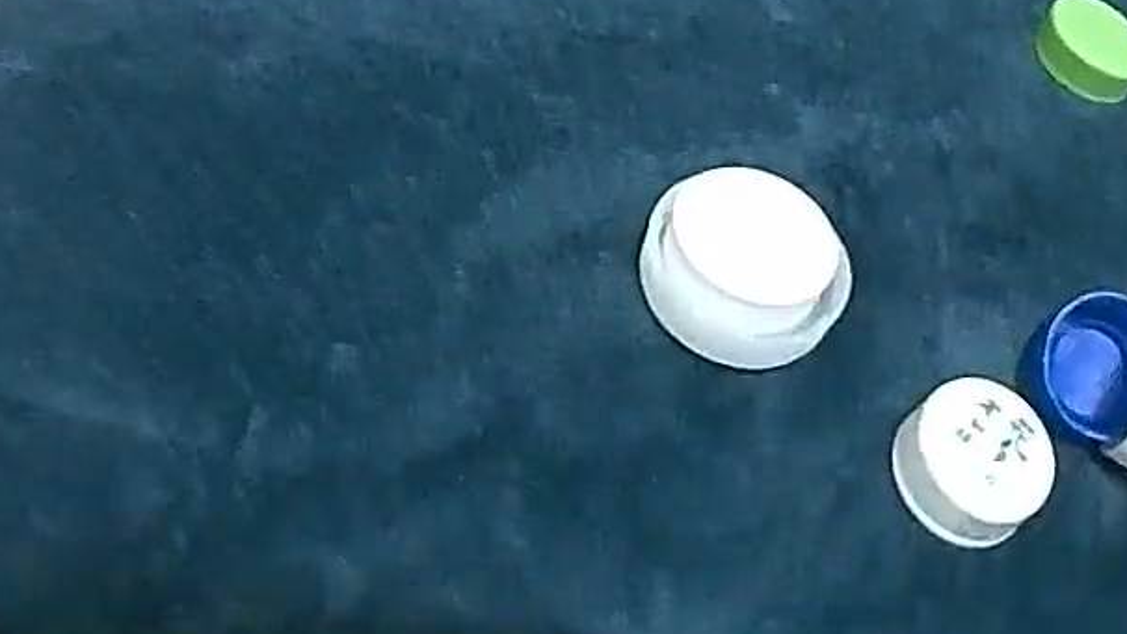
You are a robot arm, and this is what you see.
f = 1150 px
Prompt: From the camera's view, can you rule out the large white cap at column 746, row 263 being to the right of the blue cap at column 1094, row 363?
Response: yes

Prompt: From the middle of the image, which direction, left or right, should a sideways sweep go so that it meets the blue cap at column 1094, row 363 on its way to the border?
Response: right

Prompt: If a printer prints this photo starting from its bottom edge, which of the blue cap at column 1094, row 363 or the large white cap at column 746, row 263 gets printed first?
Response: the blue cap

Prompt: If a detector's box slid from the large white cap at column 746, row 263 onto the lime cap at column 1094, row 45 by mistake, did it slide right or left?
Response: right

